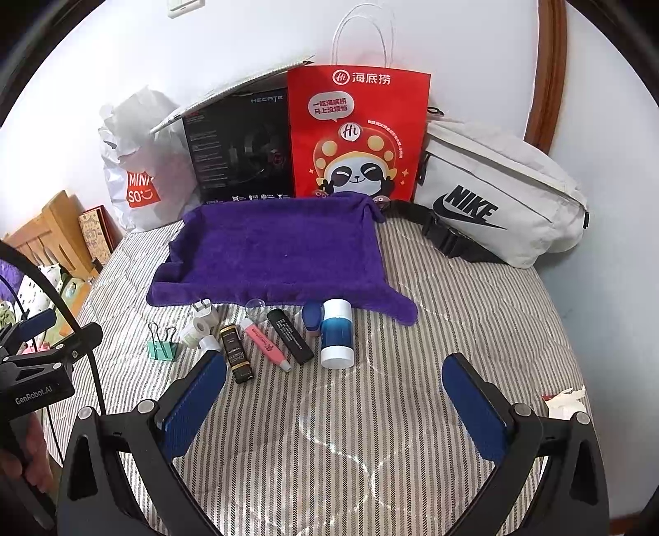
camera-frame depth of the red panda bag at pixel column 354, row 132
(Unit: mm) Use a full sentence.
The camera sees the red panda bag at pixel column 354, row 132 at a depth of 374 millimetres.
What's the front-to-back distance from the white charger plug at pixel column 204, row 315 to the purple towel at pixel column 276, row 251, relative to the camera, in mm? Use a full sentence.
Taking the white charger plug at pixel column 204, row 315 as the reference, the purple towel at pixel column 276, row 251 is farther away by 106 millimetres.
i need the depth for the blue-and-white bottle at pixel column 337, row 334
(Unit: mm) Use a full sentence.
Judging by eye, the blue-and-white bottle at pixel column 337, row 334 is 268 millimetres from the camera.
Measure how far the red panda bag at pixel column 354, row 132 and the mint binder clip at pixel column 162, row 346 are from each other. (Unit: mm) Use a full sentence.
The straight-line distance between the red panda bag at pixel column 354, row 132 and the mint binder clip at pixel column 162, row 346 is 435 millimetres.
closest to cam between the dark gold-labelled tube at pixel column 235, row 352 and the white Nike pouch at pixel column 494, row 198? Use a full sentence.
When the dark gold-labelled tube at pixel column 235, row 352 and the white Nike pouch at pixel column 494, row 198 are compared by distance to the camera, the closer is the dark gold-labelled tube.
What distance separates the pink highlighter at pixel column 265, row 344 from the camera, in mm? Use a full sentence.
From the lens, the pink highlighter at pixel column 265, row 344 is about 282 millimetres away.
